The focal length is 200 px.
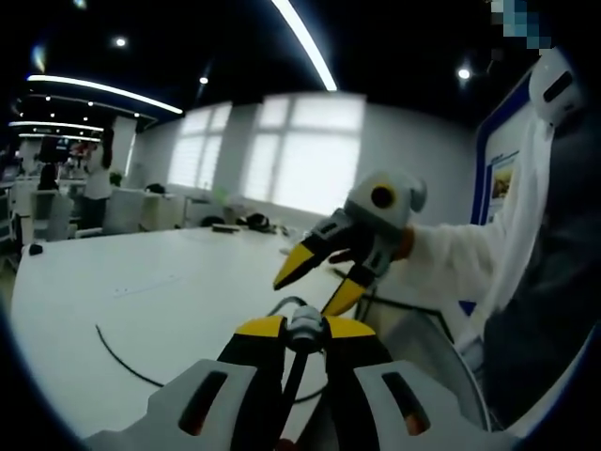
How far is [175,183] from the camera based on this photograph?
3417 mm

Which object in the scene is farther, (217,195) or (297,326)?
(217,195)

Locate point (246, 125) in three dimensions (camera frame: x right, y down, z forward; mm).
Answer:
(-916, -1640, 2807)

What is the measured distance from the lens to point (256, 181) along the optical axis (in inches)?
110.48

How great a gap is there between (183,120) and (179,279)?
4.309 metres

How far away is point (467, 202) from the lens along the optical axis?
1.843 m

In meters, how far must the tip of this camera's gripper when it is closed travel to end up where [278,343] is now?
0.042

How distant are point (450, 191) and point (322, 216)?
1694 millimetres

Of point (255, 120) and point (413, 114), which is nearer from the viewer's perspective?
point (413, 114)

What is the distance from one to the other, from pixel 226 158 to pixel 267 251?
7.938 feet

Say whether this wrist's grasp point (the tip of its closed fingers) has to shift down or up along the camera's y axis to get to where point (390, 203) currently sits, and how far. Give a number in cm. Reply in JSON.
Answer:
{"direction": "up", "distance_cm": 8.5}

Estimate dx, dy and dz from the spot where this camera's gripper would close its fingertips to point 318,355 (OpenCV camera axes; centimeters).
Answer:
(3.4, 25.2, 29.4)

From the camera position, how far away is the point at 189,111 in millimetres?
3254

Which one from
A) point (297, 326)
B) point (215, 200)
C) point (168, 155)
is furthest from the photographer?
point (168, 155)

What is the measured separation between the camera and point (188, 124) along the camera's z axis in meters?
3.264

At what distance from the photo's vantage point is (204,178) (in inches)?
123.73

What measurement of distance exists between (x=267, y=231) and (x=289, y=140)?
1544 mm

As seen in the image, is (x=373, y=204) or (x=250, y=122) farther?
(x=250, y=122)

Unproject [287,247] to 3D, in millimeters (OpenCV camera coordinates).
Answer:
(-110, 140, 1388)

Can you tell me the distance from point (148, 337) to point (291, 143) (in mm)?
2705

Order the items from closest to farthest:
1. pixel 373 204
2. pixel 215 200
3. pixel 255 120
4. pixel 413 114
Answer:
1. pixel 373 204
2. pixel 413 114
3. pixel 255 120
4. pixel 215 200

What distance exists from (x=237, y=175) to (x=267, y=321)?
3.117 metres

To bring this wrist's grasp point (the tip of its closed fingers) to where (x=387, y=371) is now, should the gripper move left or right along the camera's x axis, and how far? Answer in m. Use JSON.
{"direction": "right", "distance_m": 0.025}

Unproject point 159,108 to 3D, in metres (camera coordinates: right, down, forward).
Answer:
(-3.438, -2.834, 3.152)

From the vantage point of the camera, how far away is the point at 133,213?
1.089 meters

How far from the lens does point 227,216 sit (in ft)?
6.666

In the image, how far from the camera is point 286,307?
2.017 feet
